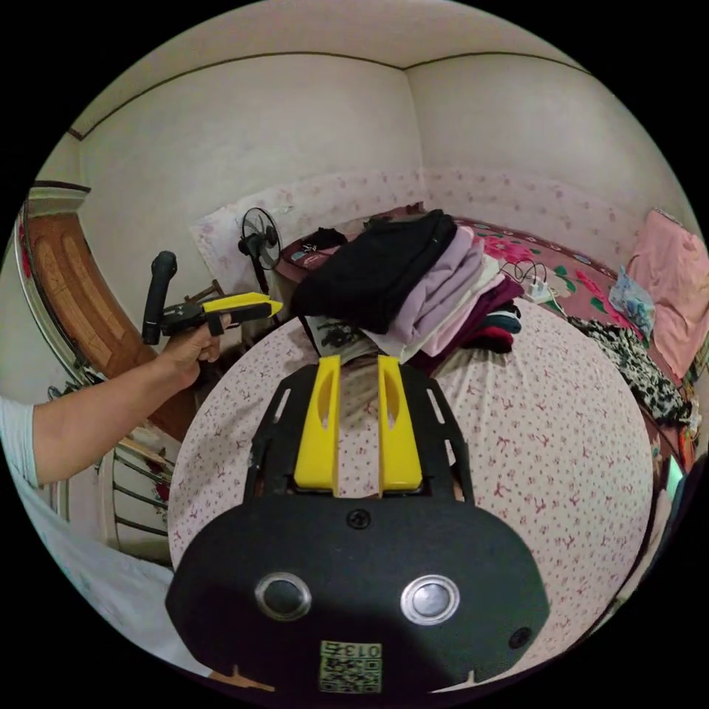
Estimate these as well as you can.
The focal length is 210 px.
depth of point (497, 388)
Estimated at 0.447 m.
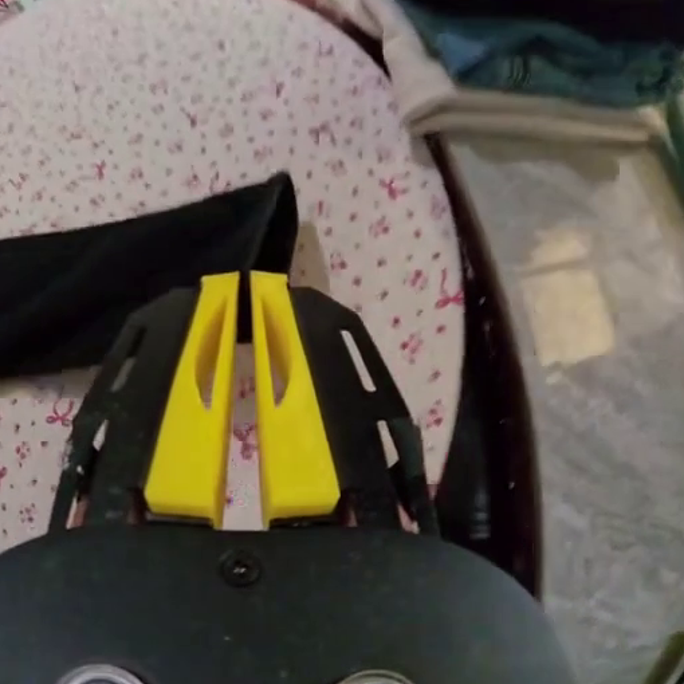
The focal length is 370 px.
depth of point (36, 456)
Estimated at 0.254 m.
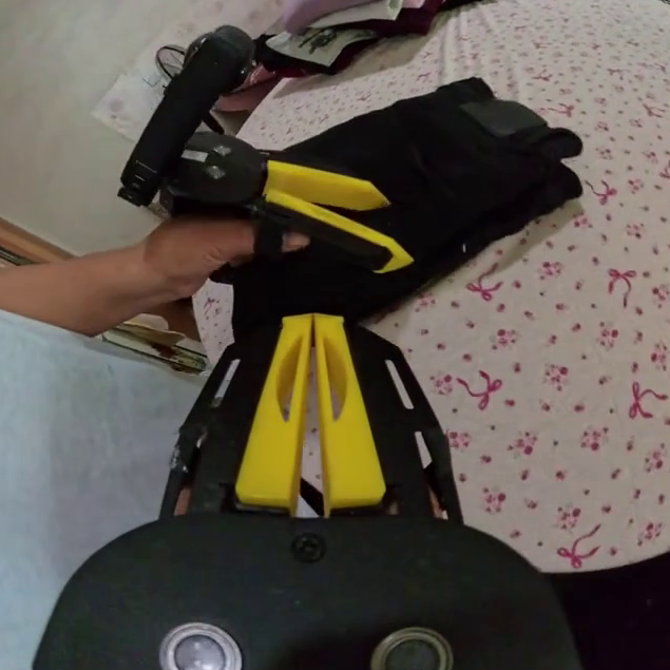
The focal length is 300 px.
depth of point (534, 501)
Estimated at 0.180 m.
